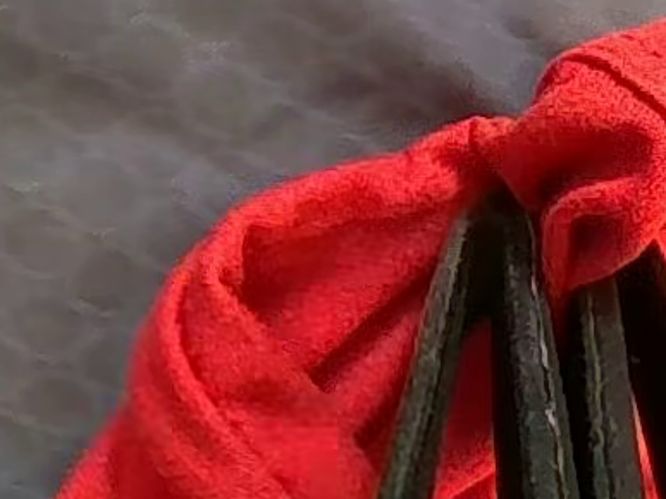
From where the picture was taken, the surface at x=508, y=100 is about 0.123 meters away.
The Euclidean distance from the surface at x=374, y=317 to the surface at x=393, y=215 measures 0.010 meters.
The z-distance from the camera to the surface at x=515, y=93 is 0.123 meters.
